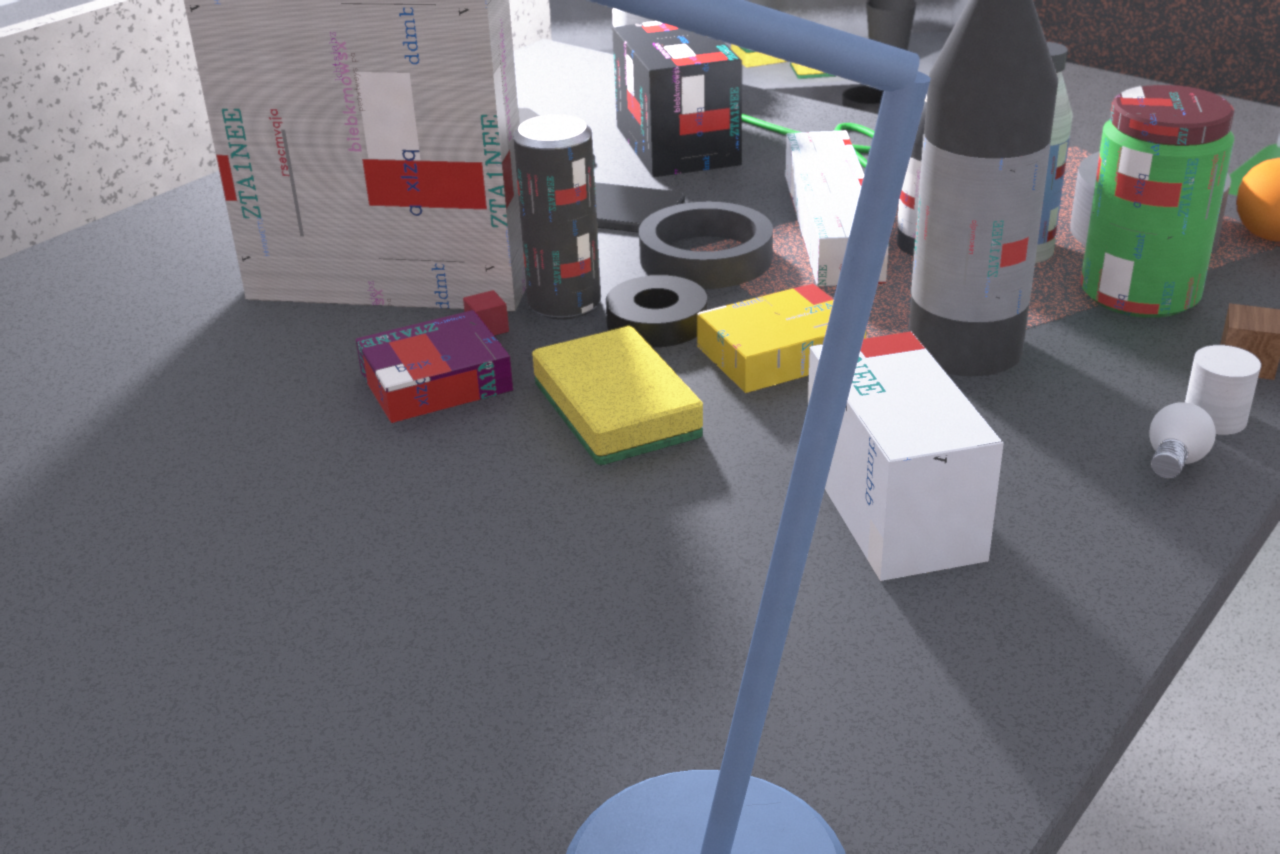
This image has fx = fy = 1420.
**Find the depth of the can @ 558,215. (Unit: centimeters) Roughly is fine. Say it as you would aloud.**
ninety-five centimetres

**What's the camera depth reading for the jar @ 1157,199? (Unit: centimeters) Roughly is fine. Say it as you would aloud.**
ninety-two centimetres

**Quick one: the spot at 638,23 or the bulb @ 1180,437, which is farther out from the camera?**
the spot at 638,23

**Checking: how far is the box @ 434,365 from my camera right now? (Unit: centimeters) Roughly is fine. Say it as you would aloud.**
ninety centimetres

